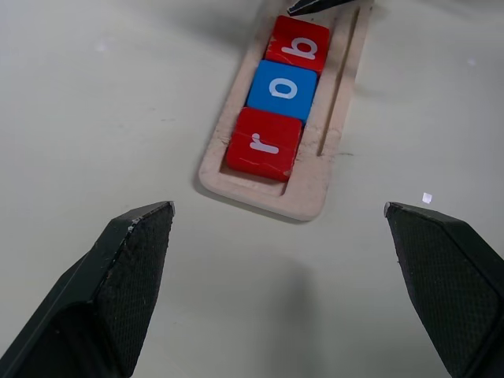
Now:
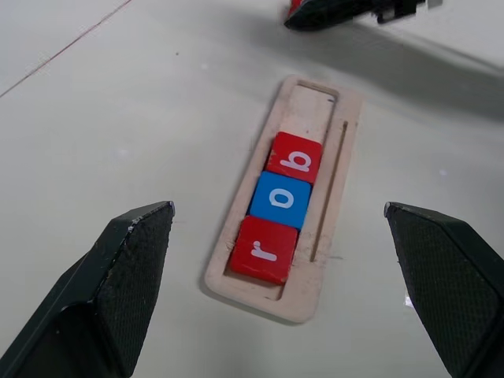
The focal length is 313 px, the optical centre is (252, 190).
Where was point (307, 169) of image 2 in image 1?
[313, 57]
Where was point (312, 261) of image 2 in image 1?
[319, 155]
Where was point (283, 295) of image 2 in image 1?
[286, 191]
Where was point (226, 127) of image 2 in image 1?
[218, 15]
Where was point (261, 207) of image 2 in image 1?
[260, 98]
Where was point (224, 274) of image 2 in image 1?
[221, 171]
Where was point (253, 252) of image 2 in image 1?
[252, 145]
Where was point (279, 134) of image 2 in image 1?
[280, 18]
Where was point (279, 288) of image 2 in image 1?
[282, 185]
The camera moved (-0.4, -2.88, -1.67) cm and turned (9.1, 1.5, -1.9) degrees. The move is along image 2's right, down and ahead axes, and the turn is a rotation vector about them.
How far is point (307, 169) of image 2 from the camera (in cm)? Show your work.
Match in image 1: (313, 57)
Lens distortion: small
Without the rotation = (313, 57) rotated by (-9.1, -1.5, 1.9) degrees = (305, 115)
Shift in y = 115 - 169 = -54 px
Pixels from centre = 115 - 190 = -75 px
Depth = (focal length * move down - pixels from centre * move ahead) / shift = (313 * (-2.88) - (-75) * (-1.67)) / (-54) = (-901.44 - 125.25) / (-54) = -1026.69 / (-54) = 19.0 cm
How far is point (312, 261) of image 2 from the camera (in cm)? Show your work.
Match in image 1: (319, 155)
Lens distortion: small
Without the rotation = (319, 155) rotated by (-9.1, -1.5, 1.9) degrees = (310, 207)
Shift in y = 207 - 261 = -54 px
Pixels from centre = 207 - 190 = 17 px
Depth = (focal length * move down - pixels from centre * move ahead) / shift = (313 * (-2.88) - 17 * (-1.67)) / (-54) = (-901.44 - (-28.39)) / (-54) = -873.05 / (-54) = 16.2 cm
